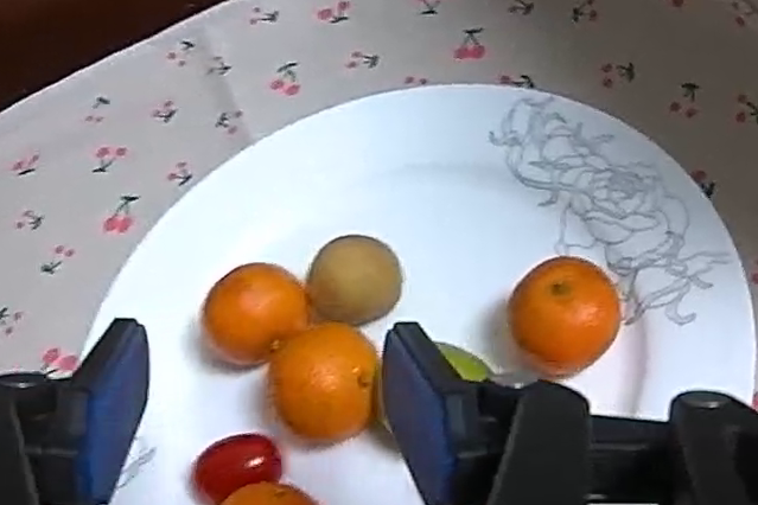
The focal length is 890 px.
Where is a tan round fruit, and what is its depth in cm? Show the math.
Pixel: (358, 280)
Opposite edges: (306, 280), (403, 280)
Span in pixels = 403 - 306 = 97 px
Real span ≈ 2.9 cm
Distance = focal length · real span / span in pixels = 890 · 2.9 / 97 = 26.6 cm
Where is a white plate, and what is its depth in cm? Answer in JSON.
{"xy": [392, 167], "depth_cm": 30.4}
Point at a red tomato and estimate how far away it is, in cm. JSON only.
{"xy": [237, 466], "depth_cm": 22.9}
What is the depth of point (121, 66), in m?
0.414
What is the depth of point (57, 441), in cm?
9.6
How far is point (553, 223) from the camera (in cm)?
26.5
